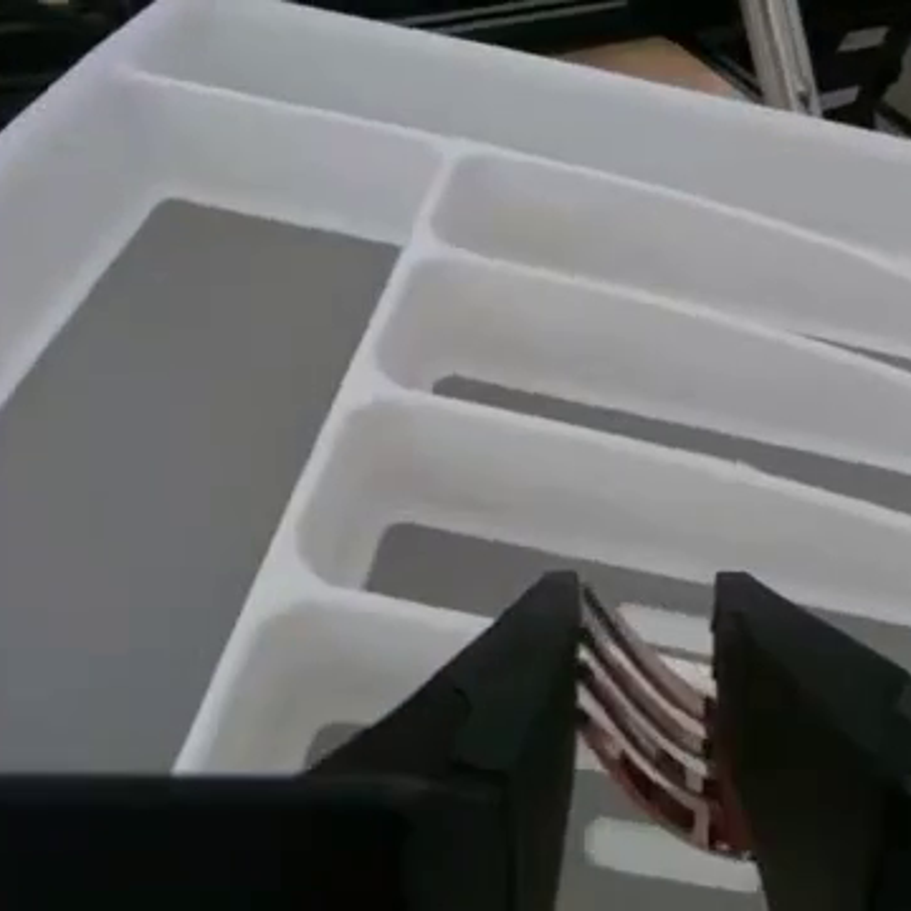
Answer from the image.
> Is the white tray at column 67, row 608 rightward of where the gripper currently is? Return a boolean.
false
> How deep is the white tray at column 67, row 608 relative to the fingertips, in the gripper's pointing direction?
81 mm
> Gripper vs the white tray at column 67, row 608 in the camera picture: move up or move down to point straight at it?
down
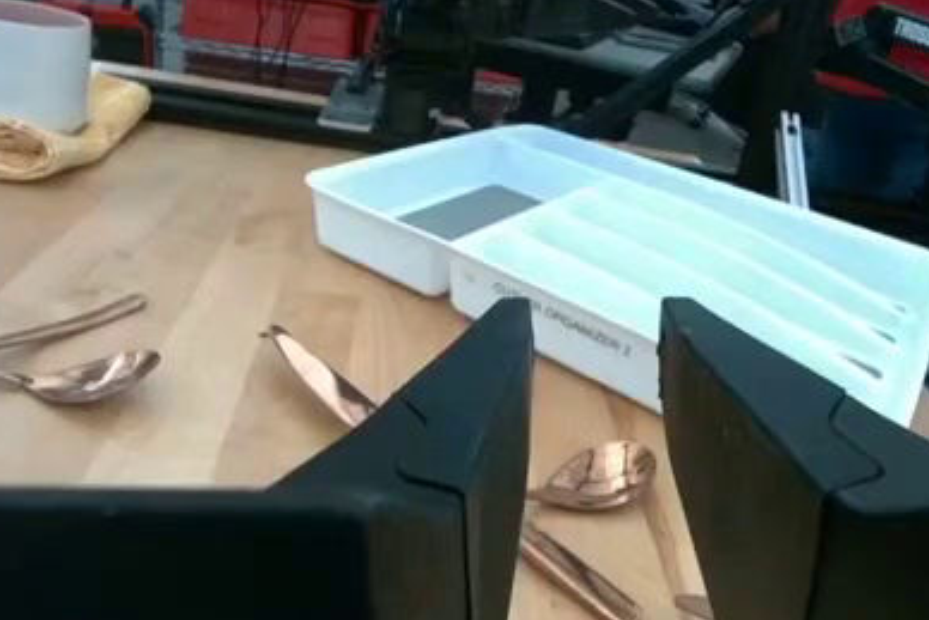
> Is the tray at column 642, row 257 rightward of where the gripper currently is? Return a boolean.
true
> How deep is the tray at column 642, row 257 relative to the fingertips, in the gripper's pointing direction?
411 mm
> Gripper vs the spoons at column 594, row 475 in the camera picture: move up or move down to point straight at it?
down
